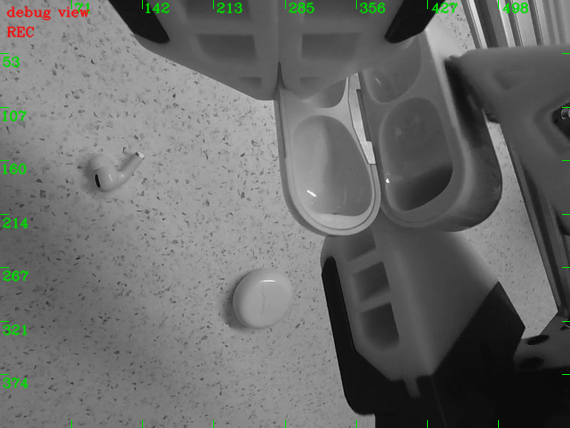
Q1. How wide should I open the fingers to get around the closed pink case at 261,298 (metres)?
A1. 0.048 meters

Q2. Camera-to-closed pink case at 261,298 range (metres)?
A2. 0.267 meters

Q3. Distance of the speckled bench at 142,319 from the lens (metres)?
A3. 0.249 meters

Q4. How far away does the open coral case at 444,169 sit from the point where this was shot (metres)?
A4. 0.074 meters

